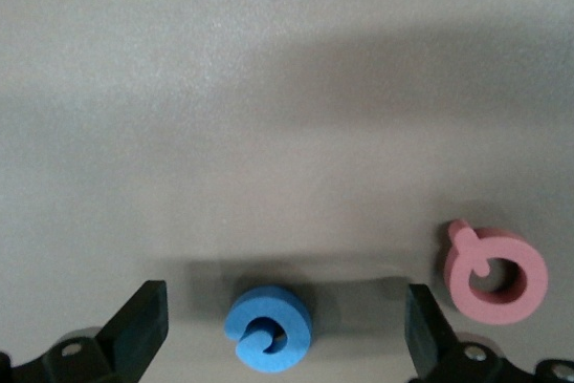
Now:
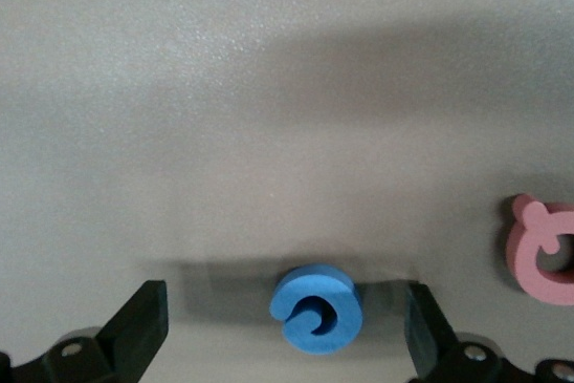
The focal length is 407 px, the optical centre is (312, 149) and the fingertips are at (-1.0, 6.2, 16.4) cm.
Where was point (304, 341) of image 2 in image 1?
[257, 360]
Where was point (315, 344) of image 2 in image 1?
[268, 362]
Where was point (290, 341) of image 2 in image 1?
[244, 360]
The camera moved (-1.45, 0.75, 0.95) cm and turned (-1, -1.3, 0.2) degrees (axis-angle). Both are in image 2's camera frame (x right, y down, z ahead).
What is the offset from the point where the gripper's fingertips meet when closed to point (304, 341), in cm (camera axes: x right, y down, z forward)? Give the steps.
Same point in image 1: (257, 360)
Lens distortion: small
Corrected for the turn = (257, 360) rotated by (1, 1.3, -0.2) degrees = (268, 351)
Disparity in x = 268 − 304 = -36 px
Pixels from centre = 268 − 312 = -44 px
Depth = (focal length × move right − pixels from centre × move ahead) / disparity = (407 × (-1.45) − (-44) × 0.95) / (-36) = (-590.15 − (-41.8)) / (-36) = -548.35 / (-36) = 15.2 cm
Right of the camera = (x − centre x) × depth / focal length = (304 − 312) × 15.2 / 407 = -0.3 cm
Down from the camera = (y − centre y) × depth / focal length = (341 − 149) × 15.2 / 407 = 7.2 cm
From the fingertips = (right, down, depth) − fingertips = (-0.3, 7.2, 15.2) − (-1.0, 6.2, 16.4) = (0.7, 1.0, -1.2) cm
Would the fingertips close on that exact spot? yes
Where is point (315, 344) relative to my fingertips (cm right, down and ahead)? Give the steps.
Same point in image 1: (268, 362)
Lens distortion: small
Corrected for the turn = (268, 362) rotated by (1, 1.3, -0.2) degrees = (278, 353)
Disparity in x = 278 − 315 = -37 px
Pixels from centre = 278 − 312 = -34 px
Depth = (focal length × move right − pixels from centre × move ahead) / disparity = (407 × (-1.45) − (-34) × 0.95) / (-37) = (-590.15 − (-32.3)) / (-37) = -557.85 / (-37) = 15.1 cm
Right of the camera = (x − centre x) × depth / focal length = (315 − 312) × 15.1 / 407 = 0.1 cm
Down from the camera = (y − centre y) × depth / focal length = (344 − 149) × 15.1 / 407 = 7.2 cm
From the fingertips = (right, down, depth) − fingertips = (0.1, 7.2, 15.1) − (-1.0, 6.2, 16.4) = (1.1, 1.0, -1.3) cm
Would the fingertips close on that exact spot? yes
